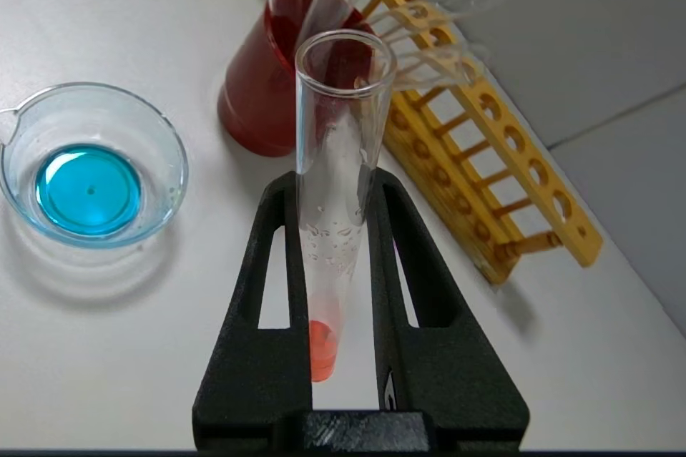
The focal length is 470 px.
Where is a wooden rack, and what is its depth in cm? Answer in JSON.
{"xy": [419, 141], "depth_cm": 39.6}
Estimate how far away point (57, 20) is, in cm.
28.3
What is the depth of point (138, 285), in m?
0.255
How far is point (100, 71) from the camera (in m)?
0.286
